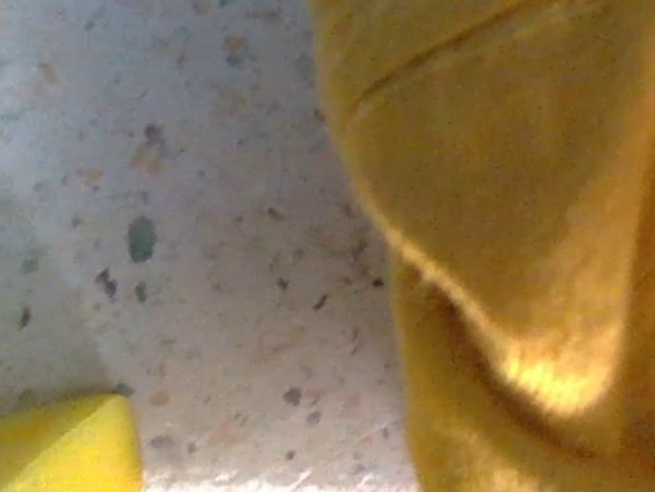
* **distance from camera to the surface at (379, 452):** 4.3 in
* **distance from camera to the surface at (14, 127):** 3.4 in
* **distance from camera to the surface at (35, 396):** 3.8 in
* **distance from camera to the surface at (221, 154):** 3.6 in
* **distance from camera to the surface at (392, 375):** 4.2 in
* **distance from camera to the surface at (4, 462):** 3.1 in
